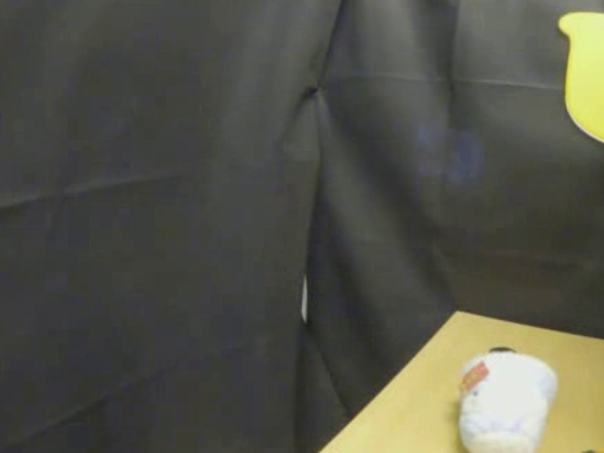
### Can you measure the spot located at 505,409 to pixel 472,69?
~713 millimeters.

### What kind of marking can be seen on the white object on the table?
It has a small reddish-orange patch near its upper left side.

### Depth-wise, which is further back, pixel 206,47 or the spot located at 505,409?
Pixel 206,47.

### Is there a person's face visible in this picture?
No, there isn't.

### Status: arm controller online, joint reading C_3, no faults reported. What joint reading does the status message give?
C_3

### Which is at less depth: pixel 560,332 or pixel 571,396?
Pixel 571,396.

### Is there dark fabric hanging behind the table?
Yes, dark fabric hangs behind the table.

